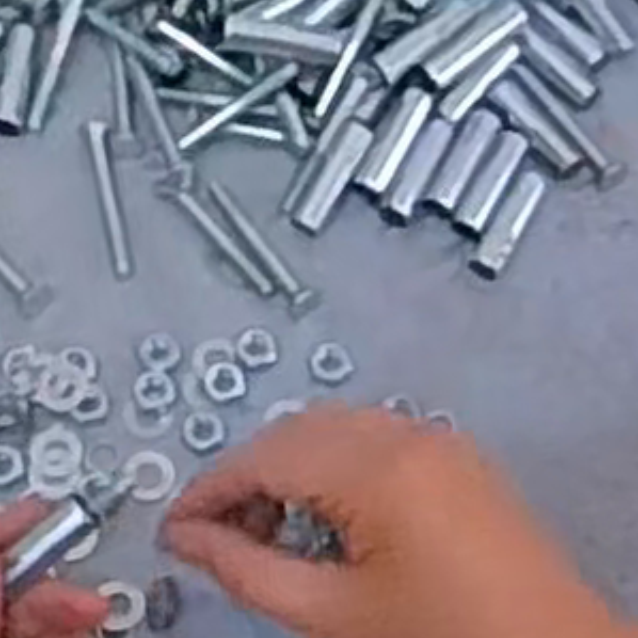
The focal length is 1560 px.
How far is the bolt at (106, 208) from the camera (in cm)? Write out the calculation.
Edge pixels: (95, 120), (125, 278)
Actual span ≈ 5.4 cm
Span in the image = √((125 − 95)² + (278 − 120)²) = 161 px
Depth = focal length × actual span ÷ span in the image = 1560 × 5.4 ÷ 161 = 52.3 cm
